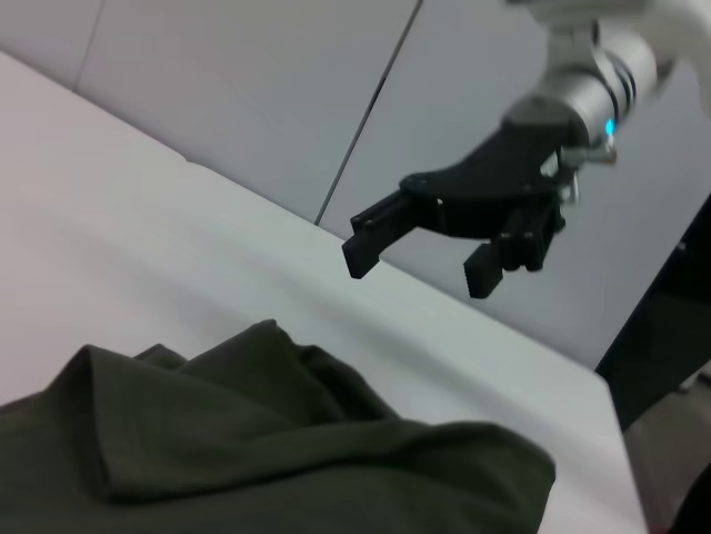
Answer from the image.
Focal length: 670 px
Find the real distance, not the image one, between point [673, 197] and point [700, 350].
roughly 33.8 inches
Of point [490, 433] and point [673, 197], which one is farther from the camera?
point [673, 197]
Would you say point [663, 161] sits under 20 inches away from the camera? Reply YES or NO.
NO
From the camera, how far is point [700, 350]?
roughly 57.0 inches
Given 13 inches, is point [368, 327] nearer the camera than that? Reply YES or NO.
NO
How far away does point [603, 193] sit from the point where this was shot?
roughly 29.2 inches
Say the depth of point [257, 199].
roughly 32.0 inches
